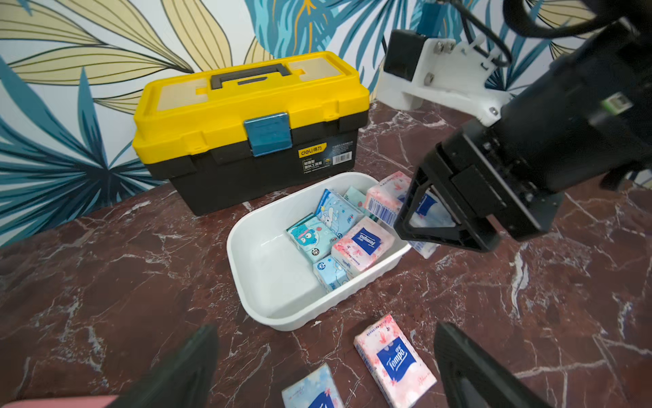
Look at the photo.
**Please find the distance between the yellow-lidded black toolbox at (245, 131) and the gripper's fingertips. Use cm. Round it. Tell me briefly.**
Looks like 31 cm.

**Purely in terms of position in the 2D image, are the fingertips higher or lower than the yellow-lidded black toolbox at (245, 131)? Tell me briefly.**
The fingertips are lower in the 2D image.

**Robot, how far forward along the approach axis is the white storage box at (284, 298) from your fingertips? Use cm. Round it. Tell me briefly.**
17 cm.

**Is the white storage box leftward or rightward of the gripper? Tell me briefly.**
Pretty sure it's left.

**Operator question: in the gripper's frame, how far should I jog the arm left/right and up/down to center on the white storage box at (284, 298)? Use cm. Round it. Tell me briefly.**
The gripper should go 6 cm left and 17 cm down.

